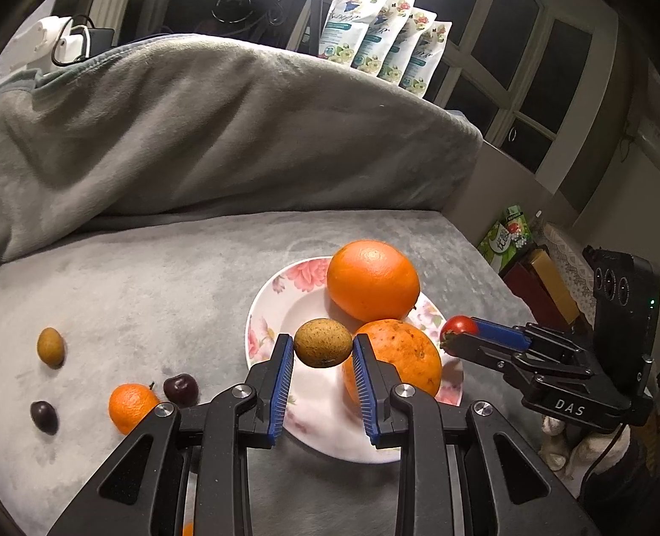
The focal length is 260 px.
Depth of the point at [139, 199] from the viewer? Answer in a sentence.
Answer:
From where the picture was taken, the point at [139, 199] is about 21.5 cm away.
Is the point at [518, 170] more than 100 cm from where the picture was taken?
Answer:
No.
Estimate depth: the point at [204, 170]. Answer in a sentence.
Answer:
The distance between the lens and the point at [204, 170] is 23.0 cm.
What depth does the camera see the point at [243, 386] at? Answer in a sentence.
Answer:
The range from the camera to the point at [243, 386] is 7.9 cm.
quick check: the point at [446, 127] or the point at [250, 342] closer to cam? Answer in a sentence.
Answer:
Measured from the camera, the closer of the point at [446, 127] and the point at [250, 342] is the point at [250, 342].
